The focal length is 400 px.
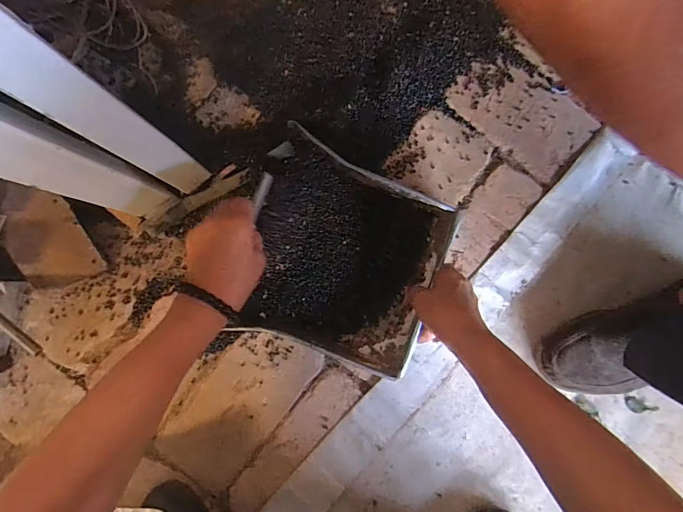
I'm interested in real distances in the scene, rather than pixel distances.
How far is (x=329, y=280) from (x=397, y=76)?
0.277 meters

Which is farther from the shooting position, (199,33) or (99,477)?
(199,33)

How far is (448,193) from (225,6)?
1.268ft

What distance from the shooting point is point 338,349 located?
0.500m

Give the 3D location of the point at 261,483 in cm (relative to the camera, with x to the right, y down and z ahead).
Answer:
(-10.1, 28.8, 50.9)

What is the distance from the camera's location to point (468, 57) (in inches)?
20.58

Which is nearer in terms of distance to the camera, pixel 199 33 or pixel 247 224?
pixel 247 224

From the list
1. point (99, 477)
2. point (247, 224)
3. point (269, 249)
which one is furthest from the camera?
point (269, 249)

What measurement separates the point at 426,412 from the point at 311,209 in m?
0.293

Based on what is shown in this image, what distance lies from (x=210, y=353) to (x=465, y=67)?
0.495m

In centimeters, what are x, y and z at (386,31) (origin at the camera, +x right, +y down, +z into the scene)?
(5.8, -29.1, 52.3)

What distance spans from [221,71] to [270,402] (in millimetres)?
439

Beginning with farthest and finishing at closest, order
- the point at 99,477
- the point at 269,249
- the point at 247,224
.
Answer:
the point at 269,249, the point at 247,224, the point at 99,477

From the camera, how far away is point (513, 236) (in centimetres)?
51.1

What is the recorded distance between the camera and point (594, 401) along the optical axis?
50.8cm

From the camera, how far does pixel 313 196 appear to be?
0.501 meters

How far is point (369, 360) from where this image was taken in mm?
499

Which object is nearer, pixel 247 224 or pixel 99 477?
pixel 99 477

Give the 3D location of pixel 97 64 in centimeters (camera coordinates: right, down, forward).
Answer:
(-31.7, -24.9, 52.3)

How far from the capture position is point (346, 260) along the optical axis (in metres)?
0.505

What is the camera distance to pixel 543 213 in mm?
512

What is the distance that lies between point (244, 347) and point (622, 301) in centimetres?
47.7

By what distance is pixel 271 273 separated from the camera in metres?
0.497
